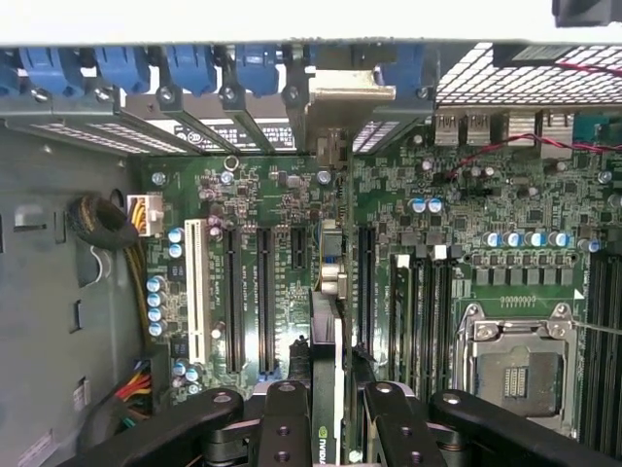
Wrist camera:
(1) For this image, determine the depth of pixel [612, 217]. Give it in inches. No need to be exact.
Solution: About 9in.
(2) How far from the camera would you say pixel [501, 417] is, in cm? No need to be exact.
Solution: 9cm from the camera.
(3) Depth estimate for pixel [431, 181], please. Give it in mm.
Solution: Its depth is about 230mm.
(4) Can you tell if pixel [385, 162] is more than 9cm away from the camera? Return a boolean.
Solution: True
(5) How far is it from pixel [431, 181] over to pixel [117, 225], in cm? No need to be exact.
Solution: roughly 18cm
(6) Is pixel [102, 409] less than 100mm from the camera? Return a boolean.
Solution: False
